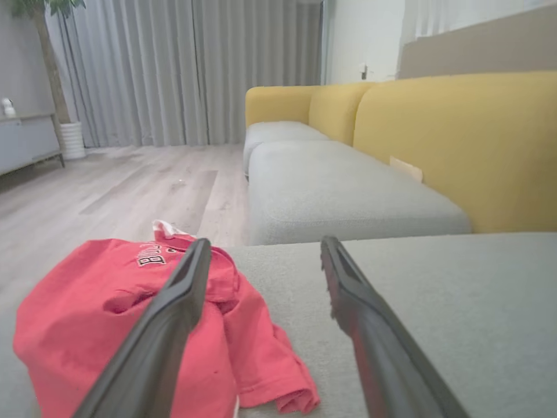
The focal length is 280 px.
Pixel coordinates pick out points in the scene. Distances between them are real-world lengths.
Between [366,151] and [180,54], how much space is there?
9.317 feet

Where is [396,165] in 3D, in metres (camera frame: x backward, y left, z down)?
(-1.192, -0.483, -0.176)

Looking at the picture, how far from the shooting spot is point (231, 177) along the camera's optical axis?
2.23m

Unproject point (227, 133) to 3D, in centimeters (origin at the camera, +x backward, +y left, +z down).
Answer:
(-369.8, 65.9, -98.2)

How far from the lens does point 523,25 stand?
0.97m

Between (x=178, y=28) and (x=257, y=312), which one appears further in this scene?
(x=178, y=28)

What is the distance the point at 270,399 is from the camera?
0.22 m

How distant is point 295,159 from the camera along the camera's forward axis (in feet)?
3.79

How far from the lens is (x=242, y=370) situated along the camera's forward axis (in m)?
0.24

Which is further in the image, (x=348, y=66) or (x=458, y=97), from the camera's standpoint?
(x=348, y=66)

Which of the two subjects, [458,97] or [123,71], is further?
[123,71]

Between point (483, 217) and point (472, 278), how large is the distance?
461 mm

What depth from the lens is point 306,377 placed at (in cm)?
24.1

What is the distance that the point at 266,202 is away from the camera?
80.2 centimetres

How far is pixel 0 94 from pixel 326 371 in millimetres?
3325

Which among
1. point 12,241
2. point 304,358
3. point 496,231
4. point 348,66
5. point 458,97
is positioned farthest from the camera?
point 348,66

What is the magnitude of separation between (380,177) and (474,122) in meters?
0.28

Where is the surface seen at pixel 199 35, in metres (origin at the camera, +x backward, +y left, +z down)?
(-3.268, 0.911, -1.996)

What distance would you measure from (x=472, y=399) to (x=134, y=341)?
29.6cm

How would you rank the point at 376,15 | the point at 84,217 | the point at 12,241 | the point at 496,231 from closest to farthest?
the point at 496,231, the point at 12,241, the point at 84,217, the point at 376,15

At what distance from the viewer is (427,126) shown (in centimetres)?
99.9

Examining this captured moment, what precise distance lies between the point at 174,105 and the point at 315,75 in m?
1.78

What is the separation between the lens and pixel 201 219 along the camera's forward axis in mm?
1499
